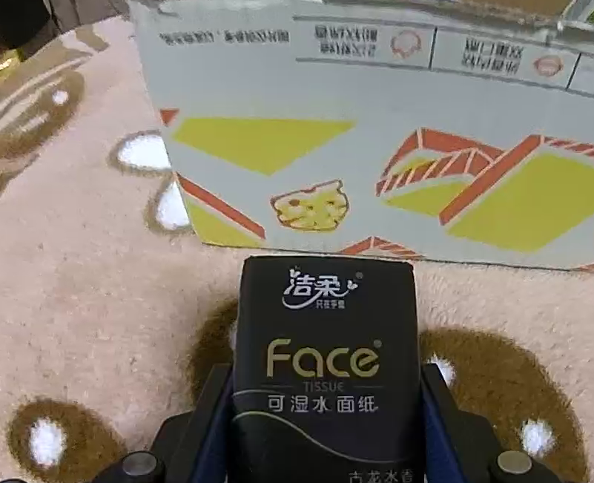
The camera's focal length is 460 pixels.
Range to pixel (517,291), in centimetres?

Approximately 17.3 centimeters.

I need to know: is pixel (179,73) nearer the camera than pixel (103,57) is?

Yes.

Seen from the camera, which is farther off, pixel (420,188) or pixel (591,110)?

Pixel (420,188).

What depth would a depth sensor at the camera report for pixel (273,181), in centimetres?

Approximately 15.4 centimeters.

the camera and pixel (164,120) less than 10 centimeters apart?

No.

Length of the straight line joining pixel (164,120) and pixel (420,188), in centimetres?

Approximately 8.6 centimeters.

What's the length of the vector from pixel (103,57) to pixel (517,291), in centimetres?

Approximately 32.1 centimeters.

If I drew a straight line from pixel (591,110) to pixel (273,181), how long would it be, in centimetres?

Approximately 10.5 centimeters.

